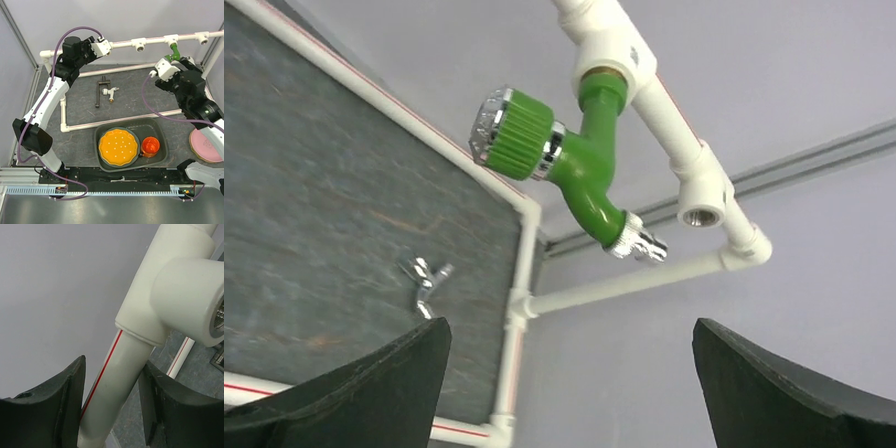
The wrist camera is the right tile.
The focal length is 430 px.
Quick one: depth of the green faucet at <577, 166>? That's 20.0 centimetres.
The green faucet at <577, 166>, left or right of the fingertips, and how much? For the green faucet at <577, 166>: 0.4 centimetres right.
